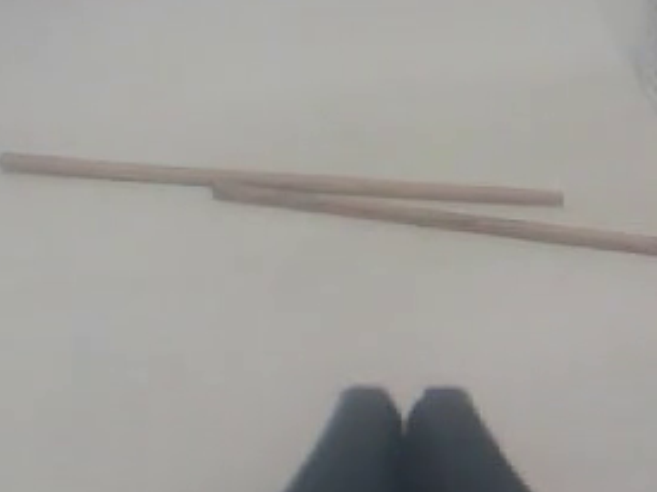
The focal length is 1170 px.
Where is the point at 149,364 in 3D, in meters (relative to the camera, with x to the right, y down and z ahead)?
(-0.061, 0.040, 0.410)

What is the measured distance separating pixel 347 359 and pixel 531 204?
0.116 m

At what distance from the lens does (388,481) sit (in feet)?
0.313

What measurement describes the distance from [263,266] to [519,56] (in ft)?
0.671

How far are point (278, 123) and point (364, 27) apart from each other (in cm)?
10.6

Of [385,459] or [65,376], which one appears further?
[65,376]

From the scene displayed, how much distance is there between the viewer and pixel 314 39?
2.004 feet

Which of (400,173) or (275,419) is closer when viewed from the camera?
(275,419)

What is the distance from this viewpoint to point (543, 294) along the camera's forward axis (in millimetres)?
423

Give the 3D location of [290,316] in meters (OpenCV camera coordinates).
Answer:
(-0.013, 0.025, 0.424)

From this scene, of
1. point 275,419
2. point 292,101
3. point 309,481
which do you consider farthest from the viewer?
point 292,101

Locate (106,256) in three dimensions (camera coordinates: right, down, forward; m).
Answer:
(-0.086, 0.004, 0.465)

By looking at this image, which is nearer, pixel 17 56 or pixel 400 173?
pixel 400 173

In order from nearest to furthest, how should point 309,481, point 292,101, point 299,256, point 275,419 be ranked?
point 309,481
point 275,419
point 299,256
point 292,101

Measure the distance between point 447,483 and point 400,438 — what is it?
10mm

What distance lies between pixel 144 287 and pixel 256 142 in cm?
11.0

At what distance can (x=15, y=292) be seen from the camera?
1.472ft

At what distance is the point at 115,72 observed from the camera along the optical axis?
1.944 ft

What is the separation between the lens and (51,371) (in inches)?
16.16

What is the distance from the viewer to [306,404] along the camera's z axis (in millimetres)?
387

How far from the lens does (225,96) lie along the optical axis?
566mm

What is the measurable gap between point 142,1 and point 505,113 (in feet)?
0.790

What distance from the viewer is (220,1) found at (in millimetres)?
658
